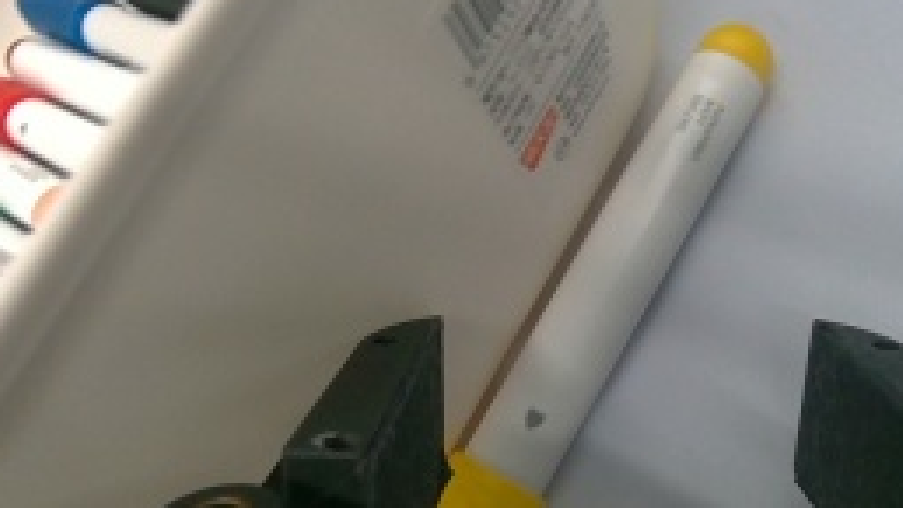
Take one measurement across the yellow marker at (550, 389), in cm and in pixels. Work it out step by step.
Real span ≈ 1.4 cm
Endpoints: (513, 369), (590, 412)
Span in pixels = √((590 − 513)² + (412 − 369)²) = 88 px
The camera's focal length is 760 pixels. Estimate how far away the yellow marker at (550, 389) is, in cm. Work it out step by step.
Depth = focal length × real span / span in pixels = 760 × 1.4 / 88 = 12.1 cm
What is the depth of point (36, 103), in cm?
19.9
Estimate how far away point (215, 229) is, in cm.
7.2
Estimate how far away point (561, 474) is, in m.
0.128
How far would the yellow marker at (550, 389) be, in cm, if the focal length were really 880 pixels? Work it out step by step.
Depth = focal length × real span / span in pixels = 880 × 1.4 / 88 = 14.0 cm
